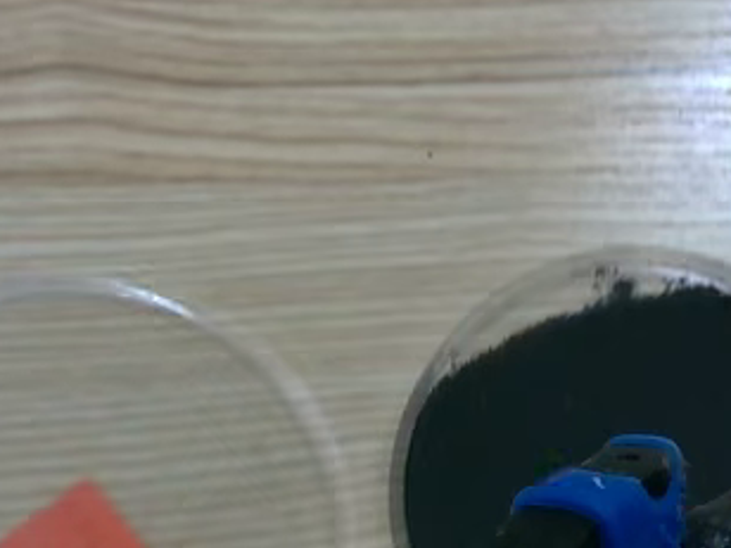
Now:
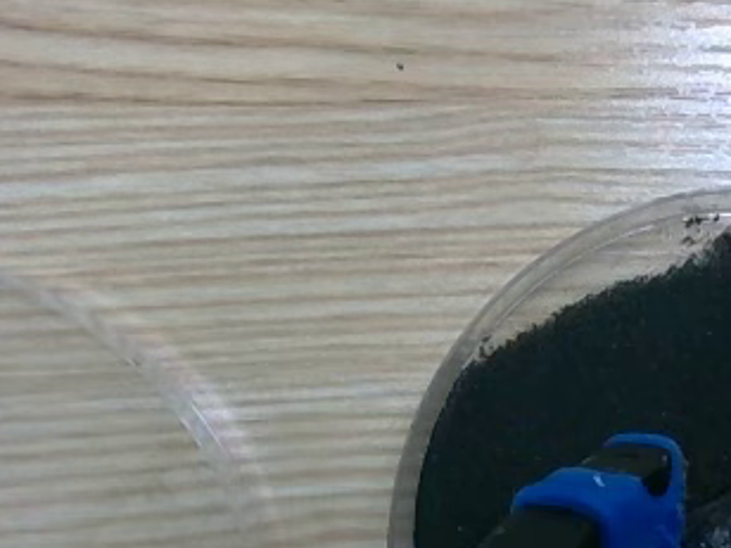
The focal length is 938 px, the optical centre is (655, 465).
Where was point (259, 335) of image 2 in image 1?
[331, 339]
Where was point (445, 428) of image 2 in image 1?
[462, 402]
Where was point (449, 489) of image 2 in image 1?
[466, 445]
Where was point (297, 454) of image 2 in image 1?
[358, 422]
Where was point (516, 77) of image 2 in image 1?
[508, 161]
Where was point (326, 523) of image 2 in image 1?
[378, 470]
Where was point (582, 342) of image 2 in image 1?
[557, 341]
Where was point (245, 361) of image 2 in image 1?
[321, 357]
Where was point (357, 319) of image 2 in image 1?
[400, 327]
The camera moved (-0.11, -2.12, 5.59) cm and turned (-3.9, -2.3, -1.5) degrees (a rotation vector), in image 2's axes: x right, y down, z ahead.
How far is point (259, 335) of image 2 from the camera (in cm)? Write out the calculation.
Same point in image 1: (331, 339)
Lens distortion: small
With the camera's turn undone = (331, 339) rotated by (3.9, 2.3, 1.5) degrees = (373, 267)
Parallax in x = 373 − 259 = 114 px
Pixels from centre = 373 − 655 = -282 px
Depth = (focal length × move right − pixels from centre × move ahead) ÷ parallax = (938 × (-0.11) − (-282) × 5.59) ÷ 114 = (-103.18 − (-1576.38)) ÷ 114 = 1473.2 ÷ 114 = 12.9 cm
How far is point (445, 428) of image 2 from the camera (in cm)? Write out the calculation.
Same point in image 1: (462, 402)
Lens distortion: small
With the camera's turn undone = (462, 402) rotated by (3.9, 2.3, 1.5) degrees = (502, 334)
Parallax in y = 334 − 428 = -94 px
Pixels from centre = 334 − 465 = -131 px
Depth = (focal length × move down − pixels from centre × move ahead) ÷ parallax = (938 × (-2.12) − (-131) × 5.59) ÷ (-94) = (-1988.56 − (-732.29)) ÷ (-94) = -1256.27 ÷ (-94) = 13.4 cm
